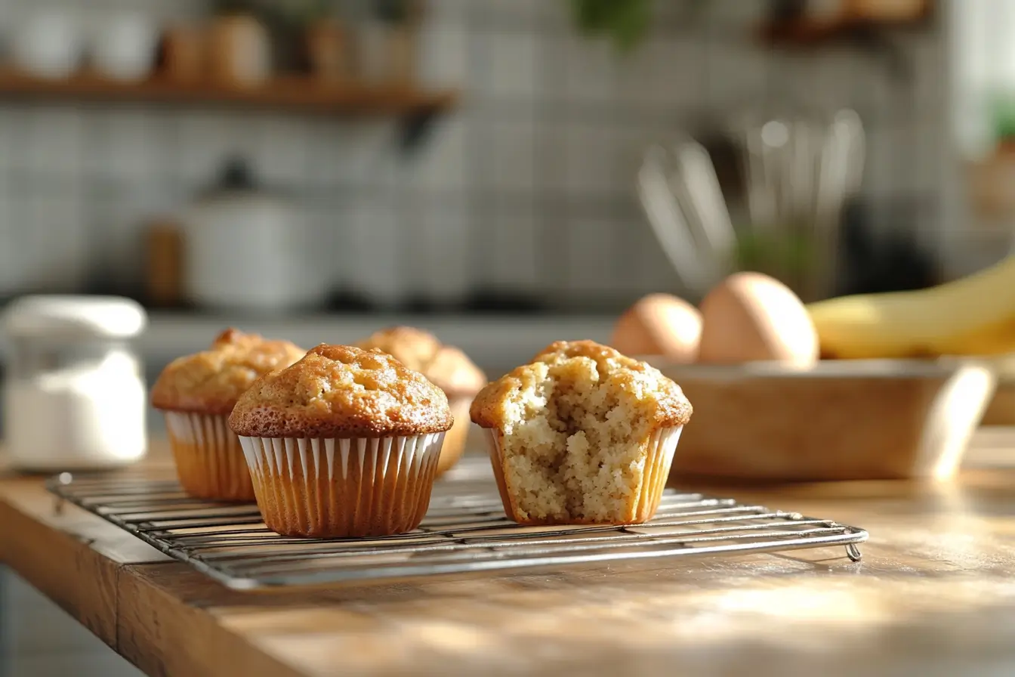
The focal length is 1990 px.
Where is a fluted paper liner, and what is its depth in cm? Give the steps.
Location: (343, 483)
Opposite edges: (254, 485), (433, 481)
Apparent size = √((433 − 254)² + (485 − 481)²) = 179 px
Actual size ≈ 5.9 cm
Depth = focal length × actual size ÷ apparent size = 1990 × 5.9 ÷ 179 = 65.6 cm
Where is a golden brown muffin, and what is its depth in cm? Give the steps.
Location: (581, 434)
Opposite edges: (490, 440), (681, 428)
Apparent size = √((681 − 490)² + (440 − 428)²) = 191 px
Actual size ≈ 6.6 cm
Depth = focal length × actual size ÷ apparent size = 1990 × 6.6 ÷ 191 = 68.8 cm
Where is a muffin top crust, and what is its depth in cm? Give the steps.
Location: (583, 378)
Opposite edges: (479, 392), (678, 386)
Apparent size = √((678 − 479)² + (392 − 386)²) = 199 px
Actual size ≈ 6.9 cm
Depth = focal length × actual size ÷ apparent size = 1990 × 6.9 ÷ 199 = 69.0 cm
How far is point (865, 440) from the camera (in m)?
0.810
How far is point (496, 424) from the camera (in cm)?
67.7
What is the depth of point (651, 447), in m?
0.678
